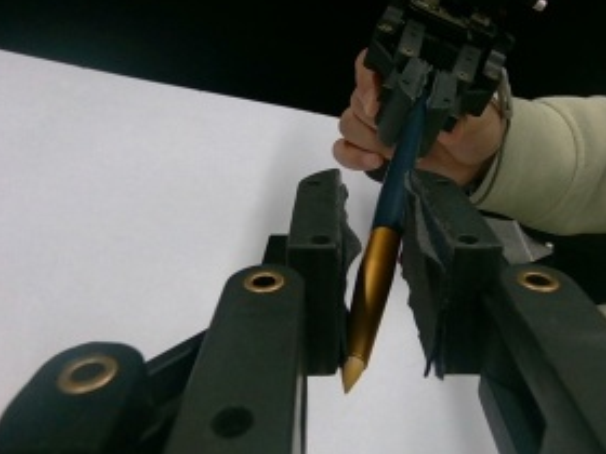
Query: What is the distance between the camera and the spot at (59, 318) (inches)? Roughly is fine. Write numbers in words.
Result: Ten inches
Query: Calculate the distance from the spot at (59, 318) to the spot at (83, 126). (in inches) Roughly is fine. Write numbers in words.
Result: Nine inches
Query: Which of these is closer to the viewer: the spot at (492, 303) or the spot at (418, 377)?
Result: The spot at (492, 303)
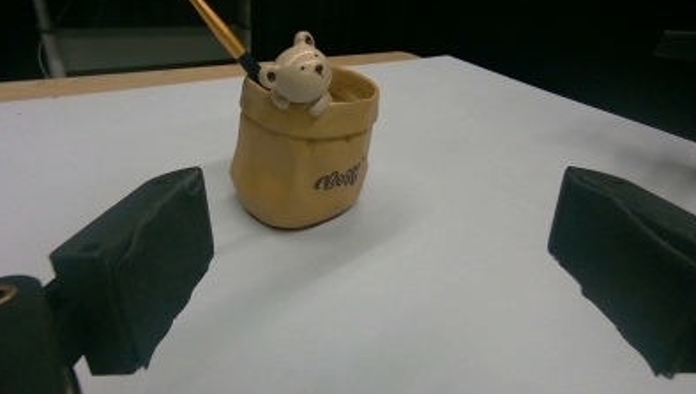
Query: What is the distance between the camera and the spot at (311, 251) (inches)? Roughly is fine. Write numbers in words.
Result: Eight inches
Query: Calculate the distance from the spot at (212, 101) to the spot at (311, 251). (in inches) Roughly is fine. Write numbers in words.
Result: Nine inches
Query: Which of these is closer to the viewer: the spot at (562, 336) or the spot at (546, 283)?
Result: The spot at (562, 336)
